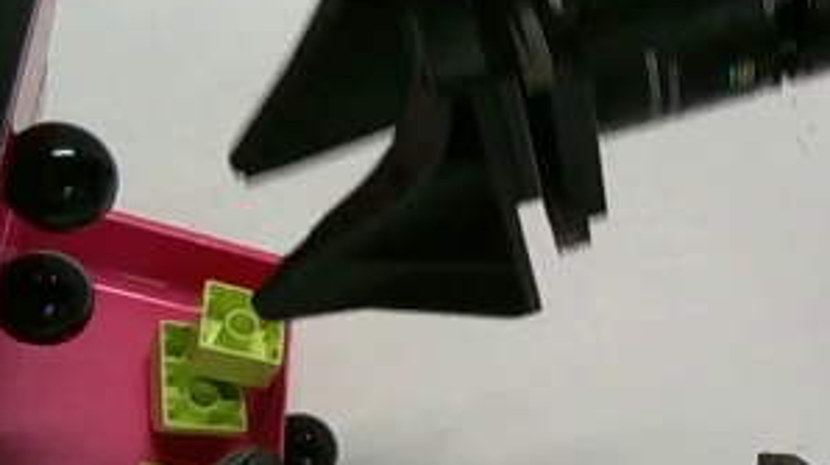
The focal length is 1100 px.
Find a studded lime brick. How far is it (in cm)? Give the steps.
Position in the image: (235, 343)
Endpoints: (202, 328), (281, 344)
Apparent size = √((281 - 202)² + (344 - 328)²) = 81 px
Real size ≈ 3.1 cm
Depth = focal length × real size / apparent size = 1100 × 3.1 / 81 = 42.1 cm
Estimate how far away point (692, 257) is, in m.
0.639
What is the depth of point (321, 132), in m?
0.322
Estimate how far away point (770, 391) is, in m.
0.604
